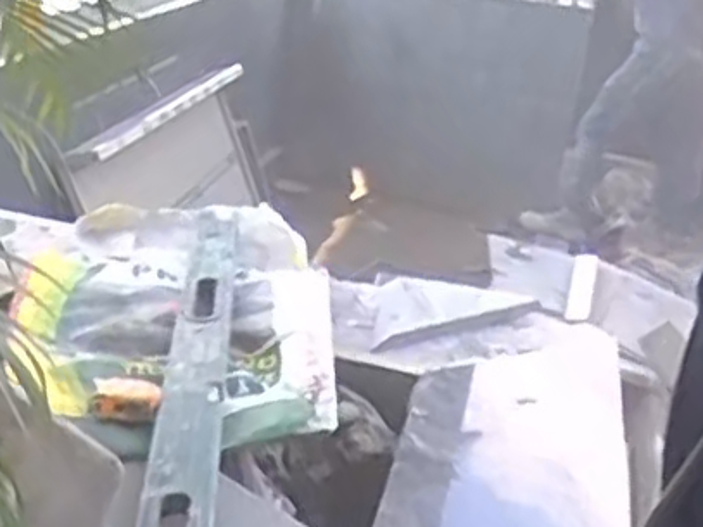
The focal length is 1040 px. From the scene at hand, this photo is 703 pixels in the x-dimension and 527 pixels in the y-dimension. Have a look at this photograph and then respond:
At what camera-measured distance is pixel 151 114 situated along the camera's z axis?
2.688 metres

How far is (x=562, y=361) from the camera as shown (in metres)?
1.202

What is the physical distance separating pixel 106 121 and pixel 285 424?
5.774 feet

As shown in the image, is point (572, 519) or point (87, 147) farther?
point (87, 147)

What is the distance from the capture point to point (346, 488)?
1017mm

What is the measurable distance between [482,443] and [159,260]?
0.500 meters

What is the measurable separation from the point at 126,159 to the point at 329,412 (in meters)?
1.824

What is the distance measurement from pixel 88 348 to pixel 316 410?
0.267 meters

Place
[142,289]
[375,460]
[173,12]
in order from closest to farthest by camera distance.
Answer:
[375,460], [142,289], [173,12]

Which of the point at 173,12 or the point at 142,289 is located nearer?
the point at 142,289

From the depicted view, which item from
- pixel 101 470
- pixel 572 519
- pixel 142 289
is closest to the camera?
pixel 101 470

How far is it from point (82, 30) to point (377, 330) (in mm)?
1511

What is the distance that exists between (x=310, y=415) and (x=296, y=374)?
0.271ft

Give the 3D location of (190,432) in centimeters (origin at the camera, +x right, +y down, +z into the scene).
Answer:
(-14.3, 15.1, 91.7)

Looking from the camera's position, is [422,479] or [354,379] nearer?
[422,479]

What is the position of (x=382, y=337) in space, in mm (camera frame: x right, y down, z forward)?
(36, 87, 1217)

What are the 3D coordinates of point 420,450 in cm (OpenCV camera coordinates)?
(6.6, 18.0, 100.6)

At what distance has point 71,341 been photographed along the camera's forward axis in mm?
1079

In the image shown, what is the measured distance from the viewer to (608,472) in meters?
0.994

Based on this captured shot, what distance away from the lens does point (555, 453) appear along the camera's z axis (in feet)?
3.343

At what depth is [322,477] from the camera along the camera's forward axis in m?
1.030

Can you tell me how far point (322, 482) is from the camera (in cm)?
102.5

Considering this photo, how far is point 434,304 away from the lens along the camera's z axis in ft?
4.231
